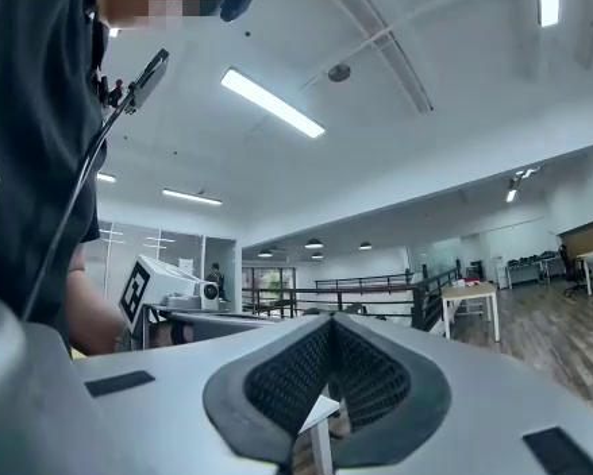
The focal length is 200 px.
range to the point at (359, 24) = 1253mm
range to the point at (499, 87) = 1428mm
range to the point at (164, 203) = 4606mm
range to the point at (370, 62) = 1778mm
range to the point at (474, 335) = 2296mm
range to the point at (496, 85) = 1453mm
